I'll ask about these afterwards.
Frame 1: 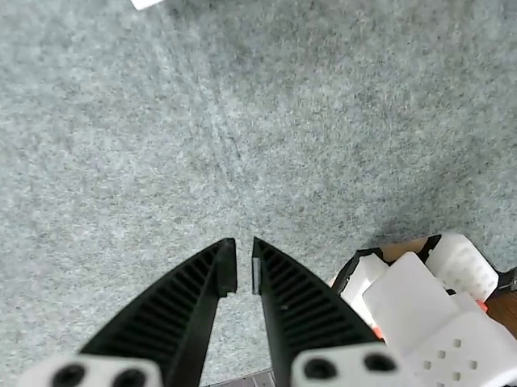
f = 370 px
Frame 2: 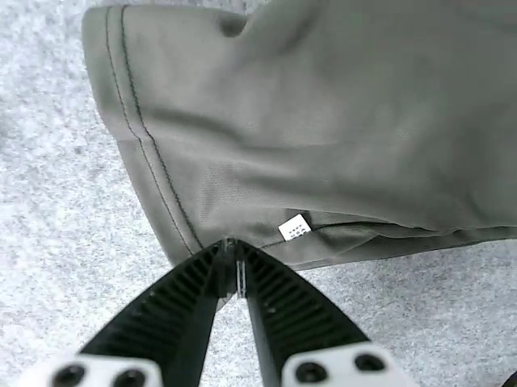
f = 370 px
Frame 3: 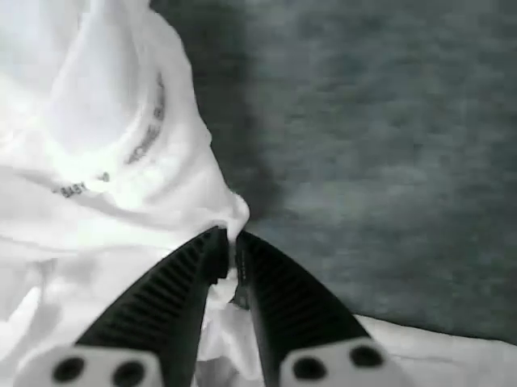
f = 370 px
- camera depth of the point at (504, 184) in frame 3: 13.5 cm.
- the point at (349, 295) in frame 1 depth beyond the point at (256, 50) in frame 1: 7.9 cm.
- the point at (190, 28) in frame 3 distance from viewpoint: 11.7 cm.
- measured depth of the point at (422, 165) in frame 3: 13.4 cm.
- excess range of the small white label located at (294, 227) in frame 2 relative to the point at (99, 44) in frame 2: 3.6 cm.
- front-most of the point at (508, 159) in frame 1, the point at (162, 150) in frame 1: The point at (162, 150) in frame 1.
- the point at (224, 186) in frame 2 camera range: 18.8 cm.
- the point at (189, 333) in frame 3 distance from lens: 9.2 cm.
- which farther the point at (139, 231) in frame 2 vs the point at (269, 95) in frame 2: The point at (139, 231) in frame 2.
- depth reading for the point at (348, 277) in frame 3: 16.1 cm.
